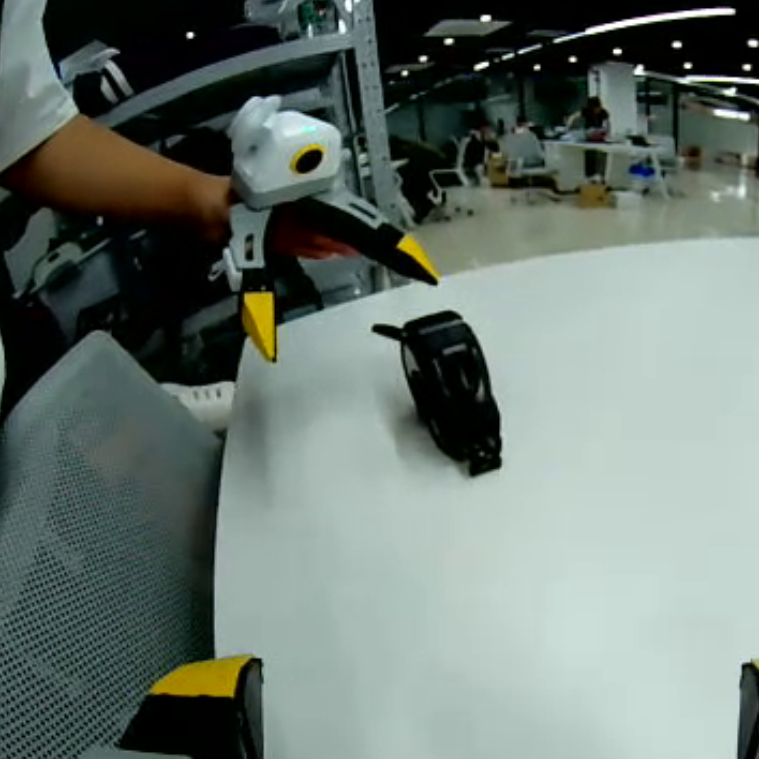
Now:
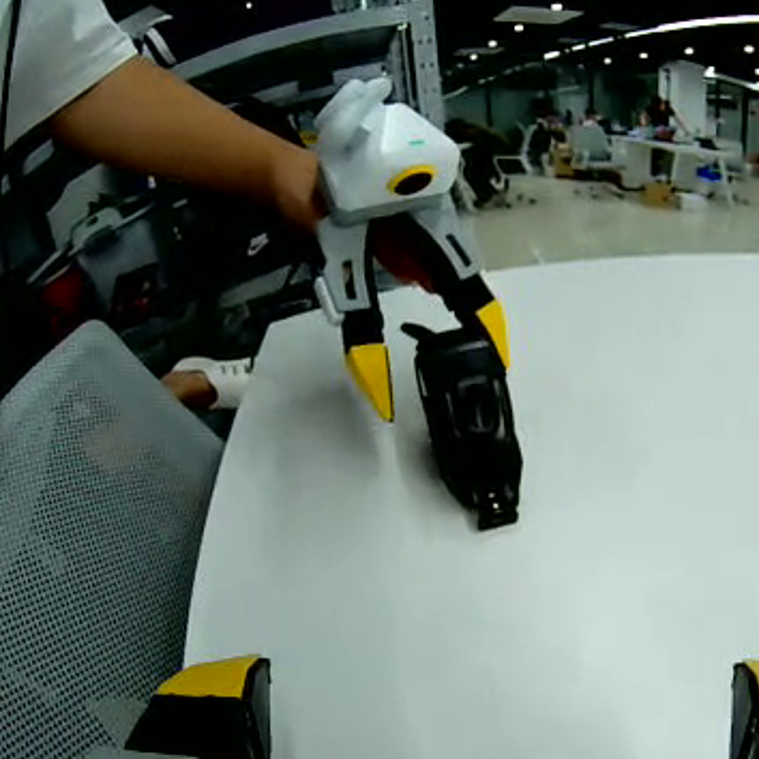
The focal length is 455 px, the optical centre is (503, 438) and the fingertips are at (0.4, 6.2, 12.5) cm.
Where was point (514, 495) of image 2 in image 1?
[496, 445]
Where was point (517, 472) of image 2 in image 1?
[497, 426]
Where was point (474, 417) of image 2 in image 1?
[460, 377]
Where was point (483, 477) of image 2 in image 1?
[468, 432]
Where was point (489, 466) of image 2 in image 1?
[473, 423]
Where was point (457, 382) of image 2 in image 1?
[442, 351]
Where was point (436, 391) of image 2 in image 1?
[423, 361]
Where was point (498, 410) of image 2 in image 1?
[478, 372]
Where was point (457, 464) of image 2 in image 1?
[445, 423]
